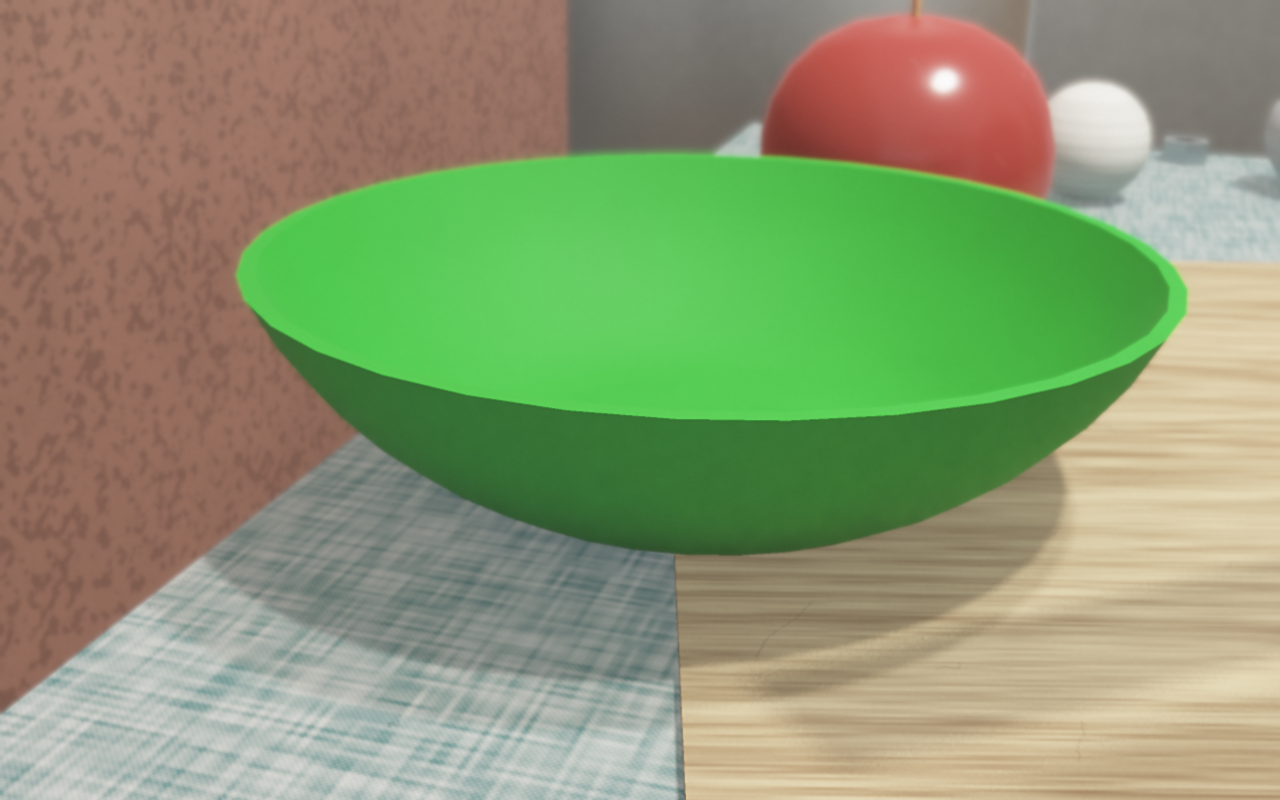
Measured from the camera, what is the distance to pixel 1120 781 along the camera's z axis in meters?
0.188

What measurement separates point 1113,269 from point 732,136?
1650 millimetres

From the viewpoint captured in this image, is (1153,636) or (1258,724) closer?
(1258,724)

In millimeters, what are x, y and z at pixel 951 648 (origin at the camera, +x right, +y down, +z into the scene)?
(47, 38, 218)

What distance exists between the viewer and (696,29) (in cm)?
185.7

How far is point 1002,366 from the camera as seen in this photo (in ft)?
0.942

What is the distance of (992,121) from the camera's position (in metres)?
0.348

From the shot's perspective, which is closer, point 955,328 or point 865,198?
point 955,328

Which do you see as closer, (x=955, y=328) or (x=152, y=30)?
(x=955, y=328)

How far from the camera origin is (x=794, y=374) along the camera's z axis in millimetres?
314

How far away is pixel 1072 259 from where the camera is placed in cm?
28.8

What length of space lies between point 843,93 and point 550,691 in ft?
0.640

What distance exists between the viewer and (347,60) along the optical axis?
0.460m

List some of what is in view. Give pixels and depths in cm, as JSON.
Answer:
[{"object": "nut", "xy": [1185, 150], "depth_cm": 55.5}]

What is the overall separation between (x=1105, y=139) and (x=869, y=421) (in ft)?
1.062

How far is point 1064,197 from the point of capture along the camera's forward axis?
0.505 meters

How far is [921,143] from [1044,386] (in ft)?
0.514

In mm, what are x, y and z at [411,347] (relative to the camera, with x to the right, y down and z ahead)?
(-46, -11, 293)
